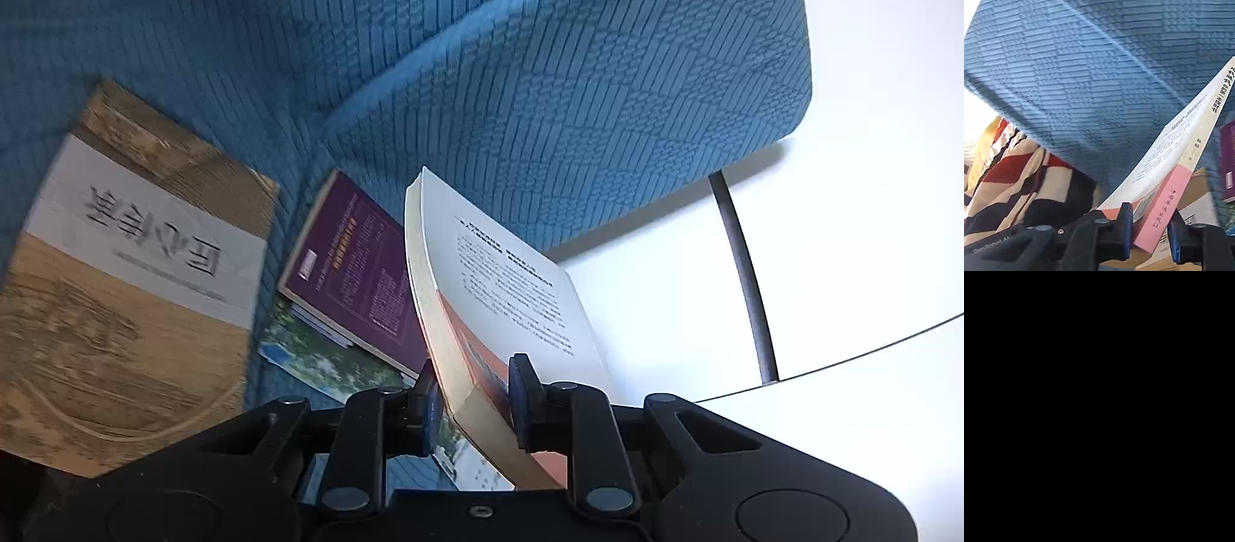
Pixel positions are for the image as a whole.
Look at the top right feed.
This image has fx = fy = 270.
What's the z-distance of point (1067, 8) from the camera, in inches?
16.6
Measured from the camera, is point (1190, 9) farther than point (978, 50)? (yes/no)
No.
Who's closer to the camera, point (1047, 180) or the tan book @ (1193, 210)?
tan book @ (1193, 210)
depth from camera for point (1203, 196)
Answer in inches.
15.9
